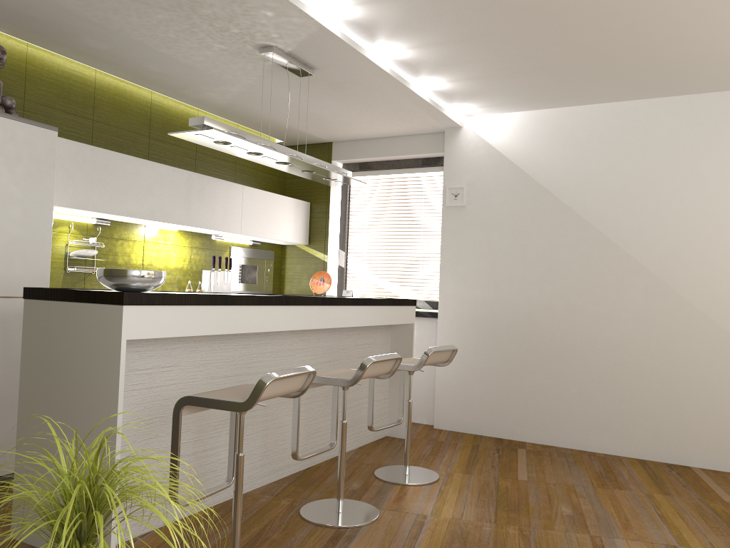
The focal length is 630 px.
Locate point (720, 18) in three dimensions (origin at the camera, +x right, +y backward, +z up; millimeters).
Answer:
(1946, -3462, 1400)

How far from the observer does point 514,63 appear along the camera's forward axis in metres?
4.25

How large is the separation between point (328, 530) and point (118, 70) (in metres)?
3.40

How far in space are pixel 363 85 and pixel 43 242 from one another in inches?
93.4

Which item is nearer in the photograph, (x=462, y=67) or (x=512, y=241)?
(x=462, y=67)

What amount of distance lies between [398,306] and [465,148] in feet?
5.39

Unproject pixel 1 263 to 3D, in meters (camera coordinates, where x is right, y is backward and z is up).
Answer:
(-2.02, -3.50, 0.06)

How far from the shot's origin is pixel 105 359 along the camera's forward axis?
8.59ft

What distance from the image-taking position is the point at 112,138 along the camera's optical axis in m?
4.70

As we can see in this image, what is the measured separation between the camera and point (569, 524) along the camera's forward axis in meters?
3.33

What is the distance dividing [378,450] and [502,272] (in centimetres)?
182

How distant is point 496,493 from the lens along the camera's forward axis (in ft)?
12.5

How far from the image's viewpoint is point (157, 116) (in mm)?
5067

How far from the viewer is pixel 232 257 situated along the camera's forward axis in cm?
588

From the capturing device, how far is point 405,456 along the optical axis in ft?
13.4

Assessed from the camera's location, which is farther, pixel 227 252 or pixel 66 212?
pixel 227 252

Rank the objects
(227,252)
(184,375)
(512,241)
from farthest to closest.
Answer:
(227,252), (512,241), (184,375)

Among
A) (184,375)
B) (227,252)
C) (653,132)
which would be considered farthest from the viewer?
(227,252)

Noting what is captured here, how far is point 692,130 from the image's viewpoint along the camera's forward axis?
4.72 metres

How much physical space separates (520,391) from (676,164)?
7.01ft

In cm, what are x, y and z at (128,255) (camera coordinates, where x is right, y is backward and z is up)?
(-181, -485, 14)

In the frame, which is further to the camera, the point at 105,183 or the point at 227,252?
the point at 227,252

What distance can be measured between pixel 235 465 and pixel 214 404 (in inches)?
13.0
